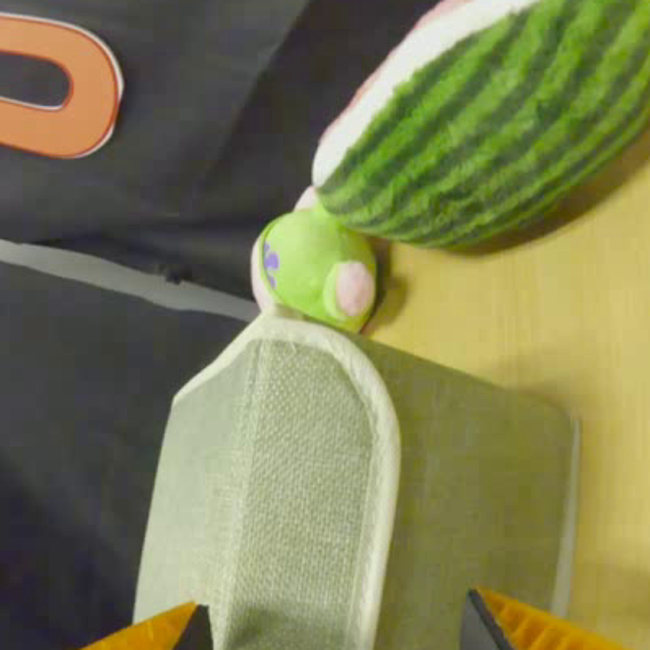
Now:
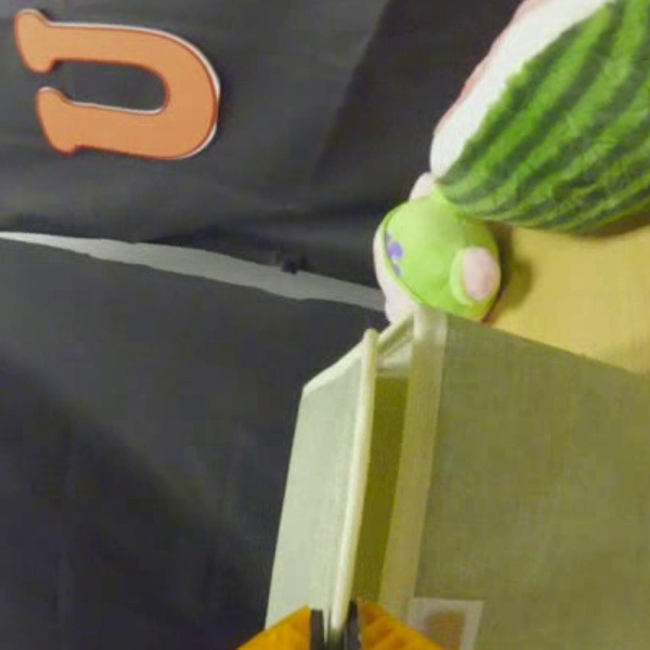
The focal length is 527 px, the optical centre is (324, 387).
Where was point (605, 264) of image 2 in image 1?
[479, 281]
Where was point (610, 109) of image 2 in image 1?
[493, 120]
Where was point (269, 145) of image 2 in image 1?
[161, 150]
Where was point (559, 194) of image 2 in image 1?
[435, 207]
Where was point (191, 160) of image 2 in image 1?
[83, 160]
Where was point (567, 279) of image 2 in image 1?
[442, 295]
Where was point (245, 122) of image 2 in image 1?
[142, 125]
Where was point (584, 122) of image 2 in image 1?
[465, 132]
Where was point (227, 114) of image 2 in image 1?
[125, 115]
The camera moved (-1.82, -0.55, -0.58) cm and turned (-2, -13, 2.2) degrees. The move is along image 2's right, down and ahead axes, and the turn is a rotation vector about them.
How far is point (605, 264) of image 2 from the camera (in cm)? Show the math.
In image 1: (479, 281)
Lens distortion: too large to triangulate
Depth by eye ≈ 34.2 cm
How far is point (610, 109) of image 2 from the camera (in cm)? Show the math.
In image 1: (493, 120)
Lens distortion: too large to triangulate
Depth by eye ≈ 21.7 cm
